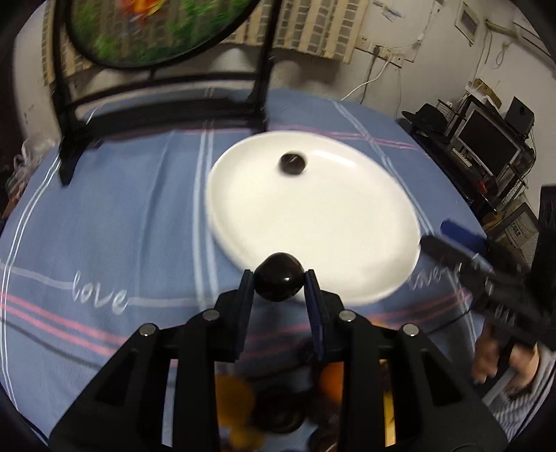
Measured in 3D, the distance from the surface at column 142, row 65 to the surface at column 279, row 357 is 387 mm.
The surface at column 279, row 357 is at a depth of 148 mm.
Between the surface at column 412, row 211 and the surface at column 343, row 350, the more distant from the lens is the surface at column 412, row 211.
In camera coordinates, the surface at column 343, row 271 has a depth of 206 mm.
The distance between the lens and the surface at column 454, row 266 is 110 mm.
The segment joining the surface at column 343, row 271 and the surface at column 389, row 252 has a length of 68 mm.
The surface at column 142, row 65 sits 197 mm from the camera.
The surface at column 389, row 252 sits 225 mm from the camera.
